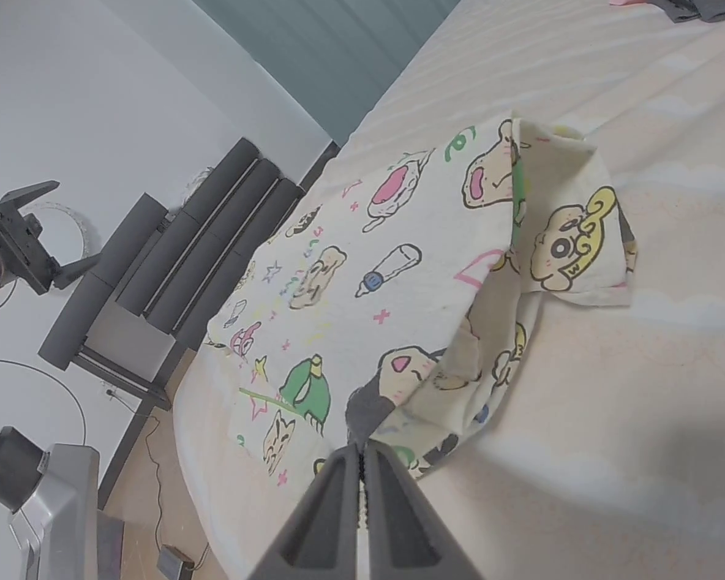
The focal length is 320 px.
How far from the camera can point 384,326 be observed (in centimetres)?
12.6

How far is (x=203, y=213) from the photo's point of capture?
5.336 feet

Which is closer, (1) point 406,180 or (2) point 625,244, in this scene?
(2) point 625,244

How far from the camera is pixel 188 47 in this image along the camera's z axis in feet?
4.70

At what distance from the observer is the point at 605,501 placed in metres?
0.08

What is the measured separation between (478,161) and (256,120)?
2.08 metres

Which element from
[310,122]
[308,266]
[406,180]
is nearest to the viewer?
[406,180]

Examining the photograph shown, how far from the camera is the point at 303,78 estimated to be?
175.1 centimetres

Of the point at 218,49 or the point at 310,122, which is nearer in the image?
the point at 218,49

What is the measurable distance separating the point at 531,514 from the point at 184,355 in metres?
2.12

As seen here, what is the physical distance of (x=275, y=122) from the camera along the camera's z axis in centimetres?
186.6

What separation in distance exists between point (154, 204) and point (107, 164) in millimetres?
426

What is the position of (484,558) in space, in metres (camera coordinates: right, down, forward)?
(0.047, 0.103, 0.096)

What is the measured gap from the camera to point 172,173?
5.284ft

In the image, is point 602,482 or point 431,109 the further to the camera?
point 431,109

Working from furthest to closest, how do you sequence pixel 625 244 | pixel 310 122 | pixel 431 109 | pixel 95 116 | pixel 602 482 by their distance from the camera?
pixel 310 122
pixel 95 116
pixel 431 109
pixel 625 244
pixel 602 482

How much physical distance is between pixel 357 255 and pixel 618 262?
124mm

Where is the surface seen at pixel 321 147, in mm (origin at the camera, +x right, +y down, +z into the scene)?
(-283, -996, 2098)

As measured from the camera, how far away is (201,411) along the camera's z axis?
31.0 cm

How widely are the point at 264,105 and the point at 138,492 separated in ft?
7.72

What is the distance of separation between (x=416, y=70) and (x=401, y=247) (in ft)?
2.10

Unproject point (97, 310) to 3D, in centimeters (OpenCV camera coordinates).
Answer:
(-136.3, 11.7, 132.6)

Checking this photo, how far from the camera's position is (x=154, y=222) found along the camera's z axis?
1.48 m
